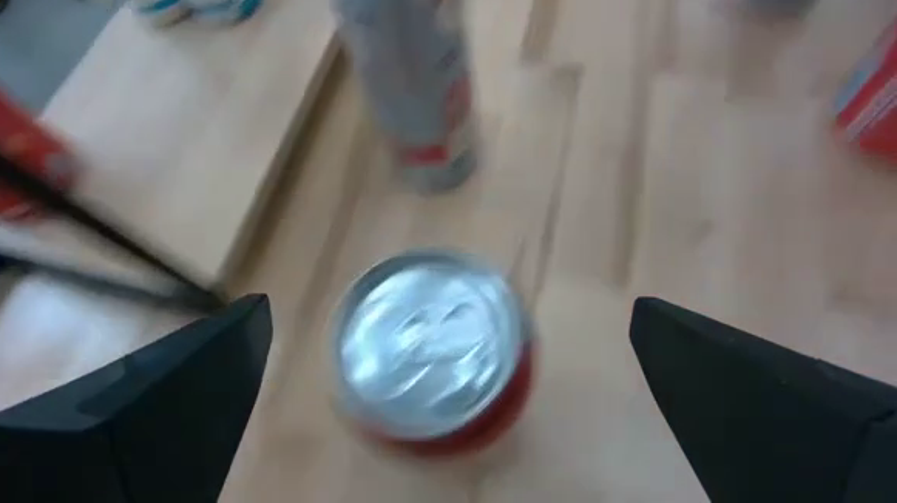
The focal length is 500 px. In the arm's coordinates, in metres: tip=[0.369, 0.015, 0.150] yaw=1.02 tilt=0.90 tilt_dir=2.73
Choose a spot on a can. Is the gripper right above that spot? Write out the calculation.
Can: at (436, 343)
Going straight down, the gripper lands at: (465, 358)
Error right in the picture ≈ -0.008 m
Error up in the picture ≈ 0.005 m
Picture right, in the arm's axes = (cos(yaw), sin(yaw)) = (cos(1.02), sin(1.02)) = (0.523, 0.852)
Picture up, in the arm's axes = (-sin(yaw), cos(yaw)) = (-0.852, 0.523)
Move = error right × picture right + error up × picture up = -0.008 × (0.523, 0.852) + 0.005 × (-0.852, 0.523) = (-0.008, -0.004) m
Goal = tip + move = (0.369, 0.015) + (-0.008, -0.004) = (0.361, 0.011) m
Distance to move = √((-0.008)² + (-0.004)²) = 0.009 m
Lined up (within 0.02 m)? 0.009 < 0.02, so yes
